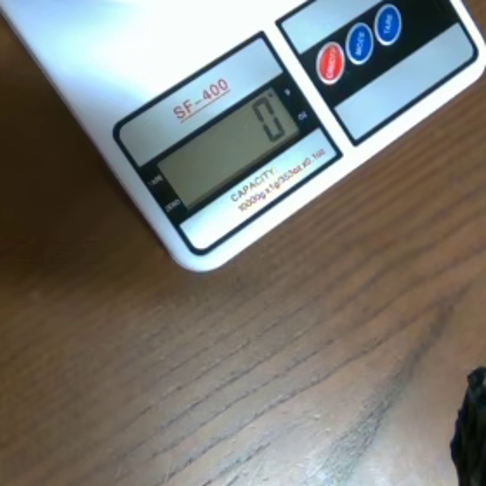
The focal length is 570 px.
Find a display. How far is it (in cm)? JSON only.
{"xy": [256, 129], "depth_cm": 20.5}
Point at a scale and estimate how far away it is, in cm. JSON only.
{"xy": [245, 70], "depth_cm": 20.4}
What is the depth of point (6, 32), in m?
0.216
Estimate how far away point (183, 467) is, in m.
0.204
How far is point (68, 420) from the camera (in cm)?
20.1
